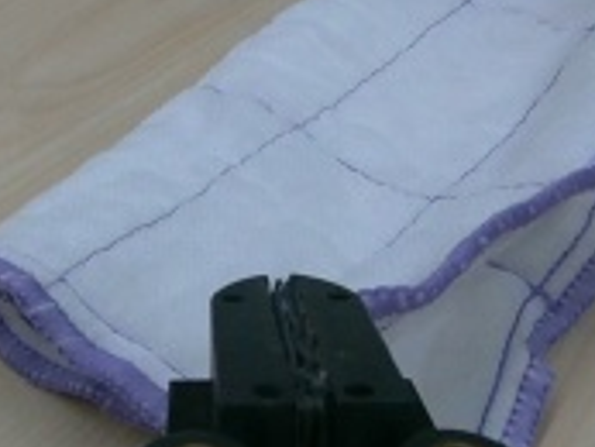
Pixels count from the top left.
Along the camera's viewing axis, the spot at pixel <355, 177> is 8.0 in out.
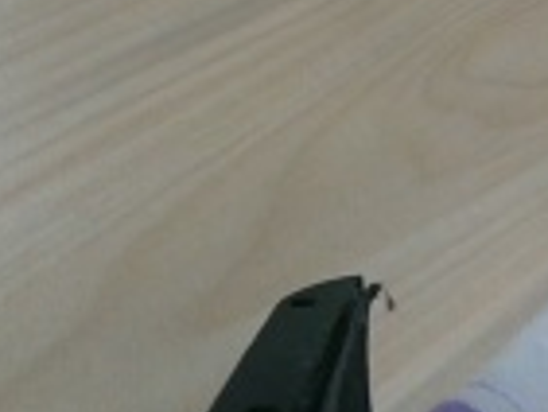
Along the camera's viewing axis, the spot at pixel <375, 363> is 6.2 in out.
